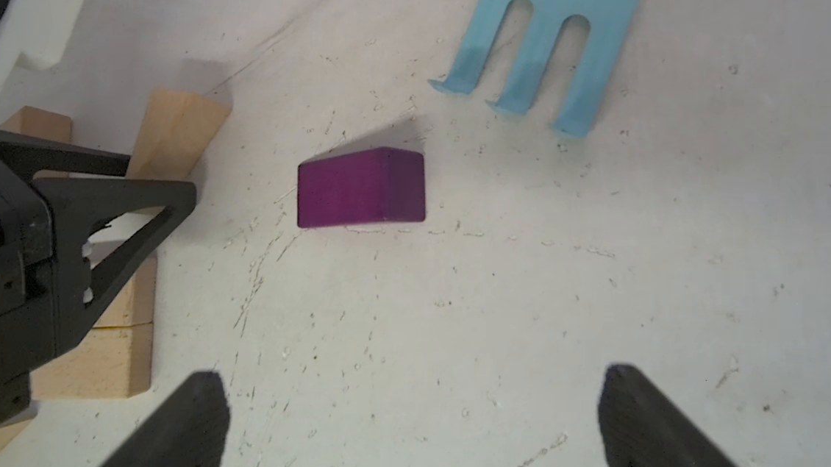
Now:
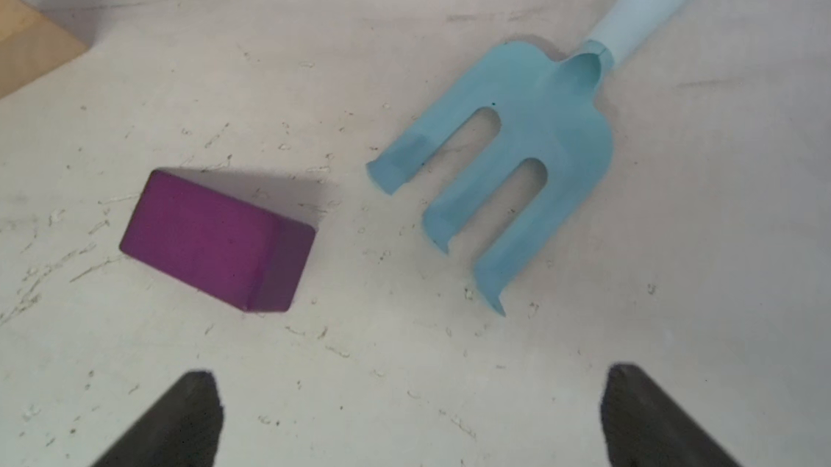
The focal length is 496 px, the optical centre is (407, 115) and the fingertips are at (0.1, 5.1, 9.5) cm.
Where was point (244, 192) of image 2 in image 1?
[359, 149]
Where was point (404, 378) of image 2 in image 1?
[535, 233]
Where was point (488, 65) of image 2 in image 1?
out of view
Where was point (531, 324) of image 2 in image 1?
[628, 148]
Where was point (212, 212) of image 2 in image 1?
[342, 169]
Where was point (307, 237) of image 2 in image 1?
[418, 161]
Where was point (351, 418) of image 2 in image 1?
[504, 279]
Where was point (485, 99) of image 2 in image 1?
out of view
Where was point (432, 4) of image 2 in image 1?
out of view
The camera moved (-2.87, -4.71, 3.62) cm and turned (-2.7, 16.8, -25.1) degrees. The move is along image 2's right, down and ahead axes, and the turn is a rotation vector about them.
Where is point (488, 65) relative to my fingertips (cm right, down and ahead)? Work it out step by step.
Same point in image 1: out of view, so can't triangulate
Depth by eye ≈ 20.2 cm
Right of the camera = (x − centre x) × depth ÷ focal length = (488 − 407) × 20.2 ÷ 496 = 3.3 cm
Down from the camera = (y − centre y) × depth ÷ focal length = (65 − 115) × 20.2 ÷ 496 = -2.0 cm
From the fingertips = (right, down, depth) − fingertips = (3.3, -2.0, 20.2) − (0.1, 5.1, 9.5) = (3.2, -7.1, 10.7) cm
Would closing now pinch that exact spot? no
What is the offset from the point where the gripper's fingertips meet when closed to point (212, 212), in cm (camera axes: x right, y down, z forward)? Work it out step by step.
Same point in image 1: (342, 169)
Lens distortion: small
With the camera's turn undone = (342, 169) rotated by (2.7, -16.8, 25.1) degrees = (175, 81)
Disparity in y = 81 − 212 = -131 px
Pixels from centre = 81 − 115 = -34 px
Depth = (focal length × move down − pixels from centre × move ahead) ÷ disparity = (496 × (-4.71) − (-34) × 3.62) ÷ (-131) = (-2336.16 − (-123.08)) ÷ (-131) = -2213.08 ÷ (-131) = 16.9 cm
Right of the camera ≈ -6.6 cm
Down from the camera ≈ 3.1 cm
From the fingertips = (right, down, depth) − fingertips = (-6.6, 3.1, 16.9) − (0.1, 5.1, 9.5) = (-6.7, -2.0, 7.4) cm
Would closing now pinch that exact spot? no
